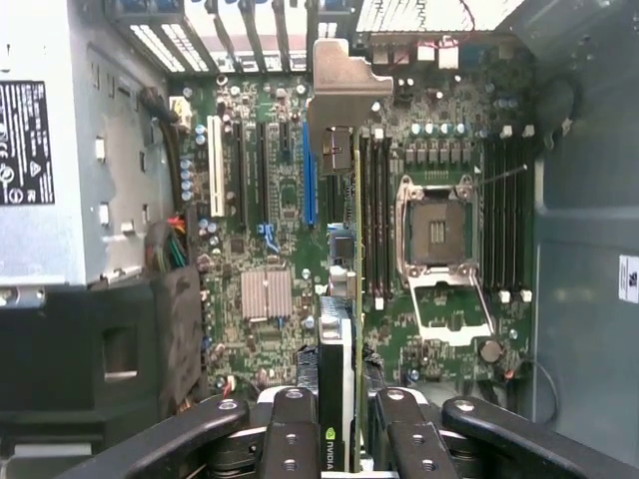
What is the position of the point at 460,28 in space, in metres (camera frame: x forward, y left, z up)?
(0.310, -0.113, 0.172)

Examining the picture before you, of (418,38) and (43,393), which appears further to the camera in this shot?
(418,38)

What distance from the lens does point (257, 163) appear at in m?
0.35

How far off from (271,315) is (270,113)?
18.2 cm

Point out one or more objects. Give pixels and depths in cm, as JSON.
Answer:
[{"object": "motherboard", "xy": [271, 200], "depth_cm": 35.4}]

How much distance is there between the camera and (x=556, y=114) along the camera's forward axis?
324 millimetres

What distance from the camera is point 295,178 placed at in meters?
0.35

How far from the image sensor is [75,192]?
0.682ft

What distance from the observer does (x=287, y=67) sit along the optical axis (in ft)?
1.10

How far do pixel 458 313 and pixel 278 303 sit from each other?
0.555ft

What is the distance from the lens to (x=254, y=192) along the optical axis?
35.3 cm

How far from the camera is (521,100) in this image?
13.94 inches

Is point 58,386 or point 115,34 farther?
point 115,34

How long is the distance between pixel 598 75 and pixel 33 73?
359 mm

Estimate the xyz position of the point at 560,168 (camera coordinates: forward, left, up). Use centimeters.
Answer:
(32.8, -20.4, 6.4)

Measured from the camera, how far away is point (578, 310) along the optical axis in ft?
1.00

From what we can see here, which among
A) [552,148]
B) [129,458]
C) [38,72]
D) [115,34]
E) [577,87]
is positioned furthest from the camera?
[552,148]

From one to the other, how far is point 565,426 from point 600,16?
307 mm
